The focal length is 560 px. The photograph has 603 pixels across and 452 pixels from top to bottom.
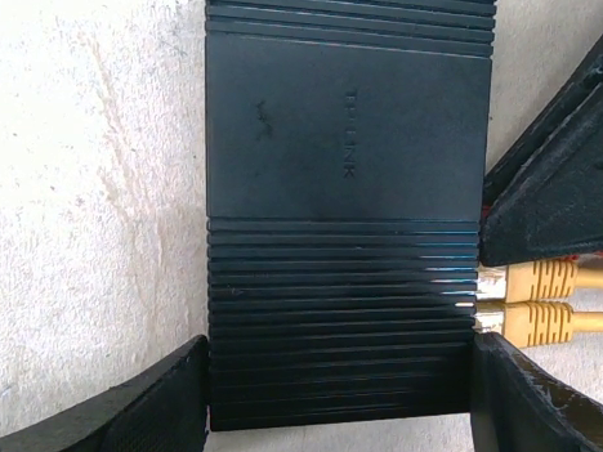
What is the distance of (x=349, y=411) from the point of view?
13.1cm

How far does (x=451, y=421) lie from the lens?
0.168 meters

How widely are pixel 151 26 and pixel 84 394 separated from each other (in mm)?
95

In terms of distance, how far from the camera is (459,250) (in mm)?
129

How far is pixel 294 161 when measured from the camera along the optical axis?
12.2 cm

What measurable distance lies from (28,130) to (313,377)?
0.293ft

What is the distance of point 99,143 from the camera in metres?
0.144

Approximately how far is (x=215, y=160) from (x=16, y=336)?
0.072 metres

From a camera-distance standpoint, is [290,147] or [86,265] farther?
[86,265]

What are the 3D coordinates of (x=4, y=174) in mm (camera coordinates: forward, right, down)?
(142, -70, -12)

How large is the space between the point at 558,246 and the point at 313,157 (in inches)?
2.58

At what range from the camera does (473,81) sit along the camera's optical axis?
12.4 cm

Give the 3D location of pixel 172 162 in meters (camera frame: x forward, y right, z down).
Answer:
(0.147, -0.032, -0.016)

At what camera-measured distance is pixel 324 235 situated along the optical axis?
0.410 ft

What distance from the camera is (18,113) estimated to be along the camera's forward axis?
14.1 cm

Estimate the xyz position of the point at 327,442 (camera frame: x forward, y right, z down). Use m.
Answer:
(0.163, 0.008, 0.065)

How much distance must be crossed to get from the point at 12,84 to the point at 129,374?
3.00 inches

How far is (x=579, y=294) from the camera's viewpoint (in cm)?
16.7

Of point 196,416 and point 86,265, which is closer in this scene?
point 196,416

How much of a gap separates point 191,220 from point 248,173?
0.034 meters
